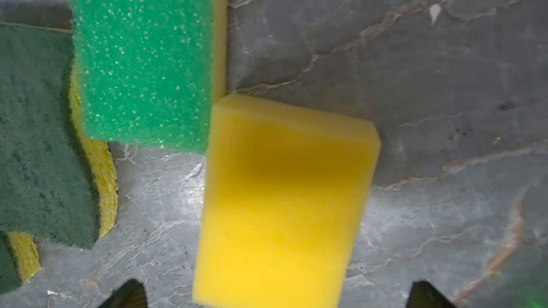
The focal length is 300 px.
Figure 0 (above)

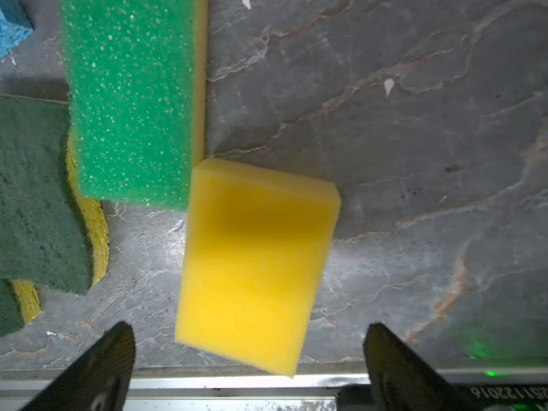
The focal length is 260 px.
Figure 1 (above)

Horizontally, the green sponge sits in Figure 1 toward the left.
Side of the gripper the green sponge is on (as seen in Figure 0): left
